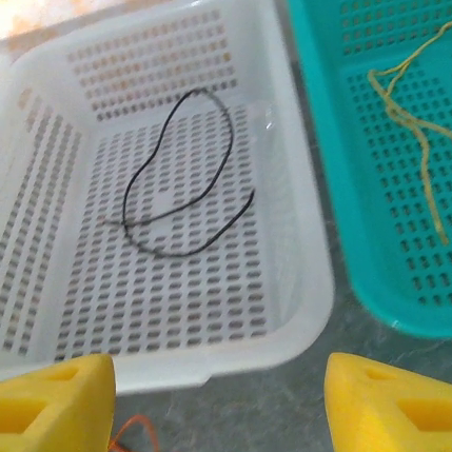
[request] Is 30cm of forward travel too little to carry the fingertips to the point where they line up with the teal basket located at (360, 20)?
[reply] Yes
[request] gripper left or right of the teal basket located at (360, 20)?
[reply] left
[request] Hey, the gripper's getting a bit close to the white basket located at (19, 279) — which way should it scoot sideways to back off?
[reply] right
[request] Image-space vertical direction needed to move the white basket located at (19, 279) onto the teal basket located at (360, 20): up or down?
[reply] up
